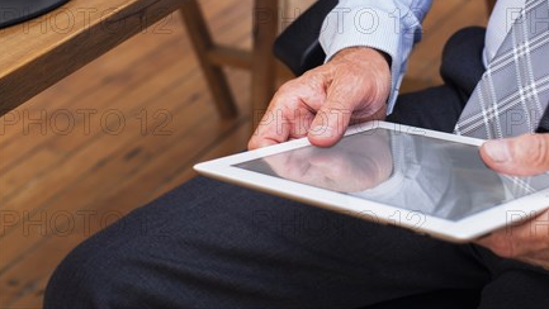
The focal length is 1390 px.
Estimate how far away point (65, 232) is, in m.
1.931
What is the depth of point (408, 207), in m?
0.928
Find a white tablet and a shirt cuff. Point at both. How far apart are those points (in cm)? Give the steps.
White tablet: at (397, 180), depth: about 98.1 cm
Shirt cuff: at (368, 36), depth: about 121.6 cm
Offset across the image: about 10.8 cm
Depth offset = 121.6 - 98.1 = 23.5 cm
Distance = sqrt(offset across the image^2 + depth offset^2) = sqrt(10.8^2 + 23.5^2) = 25.9 cm
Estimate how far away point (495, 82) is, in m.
1.157
